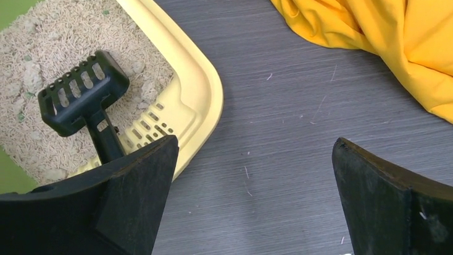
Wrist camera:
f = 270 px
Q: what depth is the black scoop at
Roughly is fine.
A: about 12 inches
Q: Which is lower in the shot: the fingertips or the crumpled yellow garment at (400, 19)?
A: the fingertips
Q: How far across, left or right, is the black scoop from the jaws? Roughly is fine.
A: 7 inches left
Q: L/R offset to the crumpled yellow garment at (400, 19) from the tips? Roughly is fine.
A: 6 inches right
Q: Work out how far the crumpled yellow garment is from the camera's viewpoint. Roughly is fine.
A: about 12 inches
